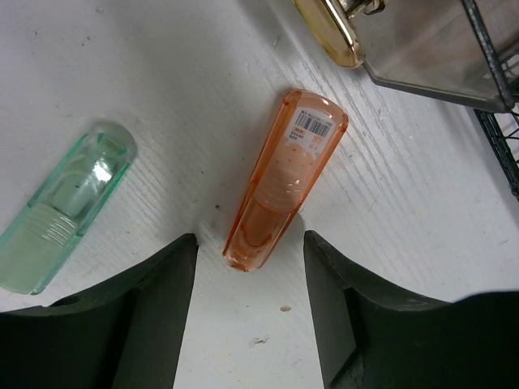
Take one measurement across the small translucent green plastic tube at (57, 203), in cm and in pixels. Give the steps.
Physical size: about 2.4 cm
Endpoints: (39, 189), (88, 226)
Size in the image = sqrt((88 - 39)^2 + (226 - 189)^2) = 61 px
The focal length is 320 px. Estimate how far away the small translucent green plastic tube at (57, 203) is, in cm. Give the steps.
Depth = focal length * physical size / size in the image = 320 * 2.4 / 61 = 12.6 cm
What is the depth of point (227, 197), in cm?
14.4
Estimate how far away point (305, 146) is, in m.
0.12
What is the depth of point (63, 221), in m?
0.13
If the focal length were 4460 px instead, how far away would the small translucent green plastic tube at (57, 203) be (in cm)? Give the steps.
Depth = focal length * physical size / size in the image = 4460 * 2.4 / 61 = 175.5 cm
